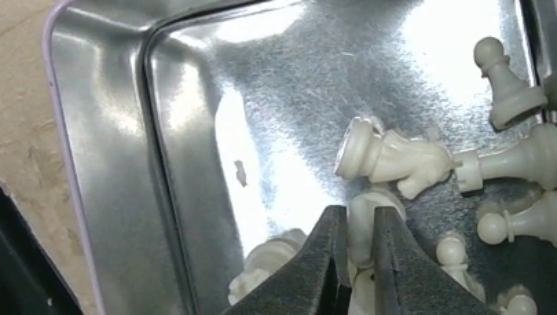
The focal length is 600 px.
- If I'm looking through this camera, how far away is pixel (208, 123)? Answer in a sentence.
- It's roughly 18.5 cm from the lens.
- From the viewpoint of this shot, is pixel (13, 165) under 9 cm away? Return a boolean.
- false
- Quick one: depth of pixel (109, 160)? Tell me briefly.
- 16.1 cm from the camera.
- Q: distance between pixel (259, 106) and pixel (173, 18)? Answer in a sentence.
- I get 3.6 cm.
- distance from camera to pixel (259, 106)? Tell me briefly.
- Looks like 18.0 cm.
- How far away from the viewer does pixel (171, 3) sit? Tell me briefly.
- About 16.5 cm.
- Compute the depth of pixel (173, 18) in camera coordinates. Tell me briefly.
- Maybe 18.2 cm.
